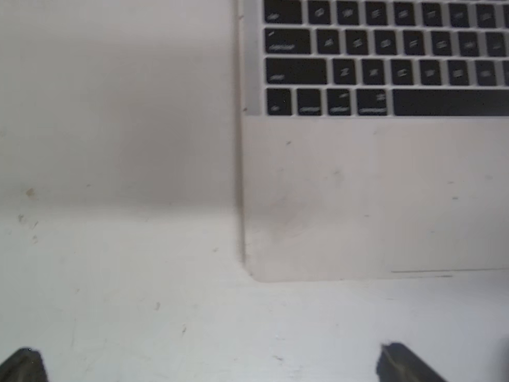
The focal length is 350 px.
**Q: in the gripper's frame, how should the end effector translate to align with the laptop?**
right: 16.6 centimeters and up: 3.5 centimeters

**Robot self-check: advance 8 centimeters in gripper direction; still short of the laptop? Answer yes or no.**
yes

